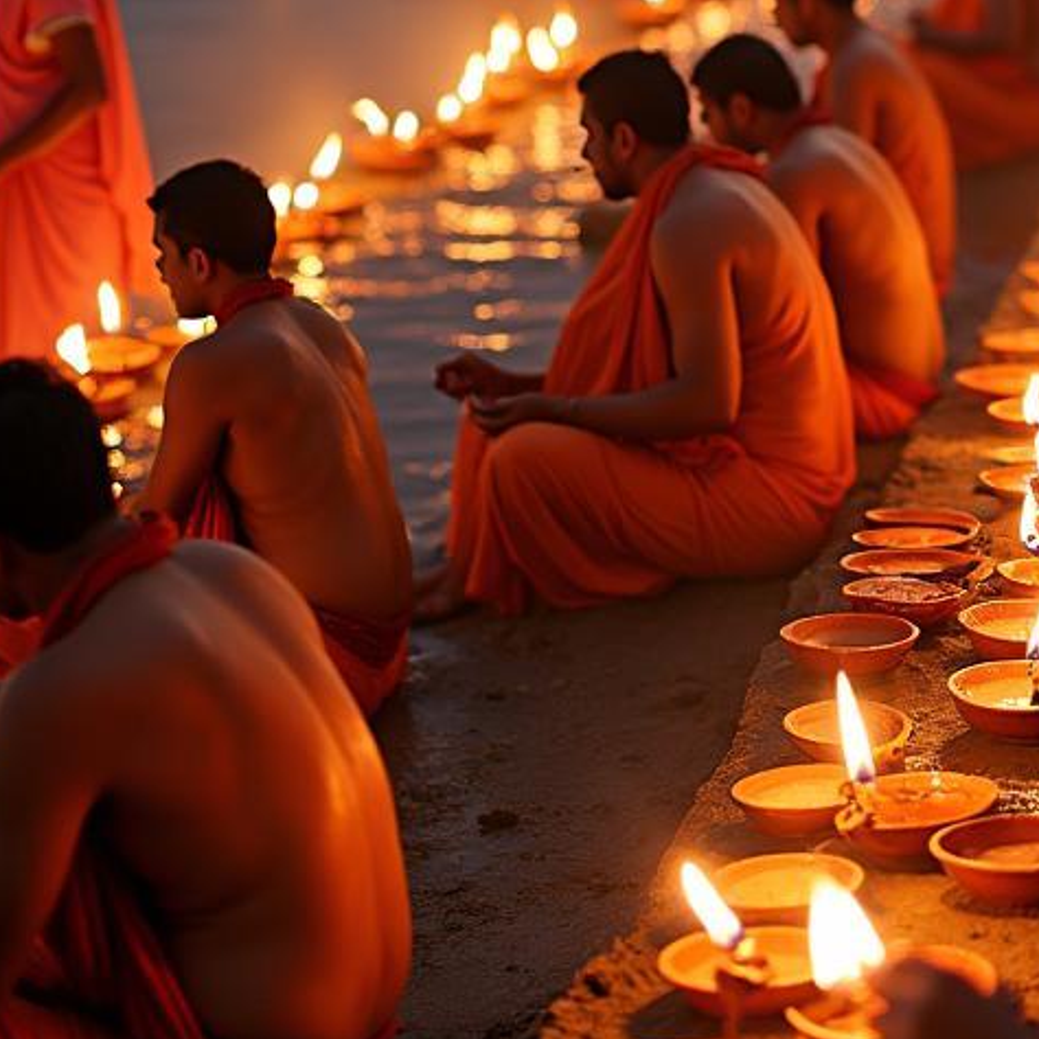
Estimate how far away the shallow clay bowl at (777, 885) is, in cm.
452.3
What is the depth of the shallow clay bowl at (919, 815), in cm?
477.0
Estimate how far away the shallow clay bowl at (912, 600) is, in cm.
590.2
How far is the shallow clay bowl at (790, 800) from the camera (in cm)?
492.6
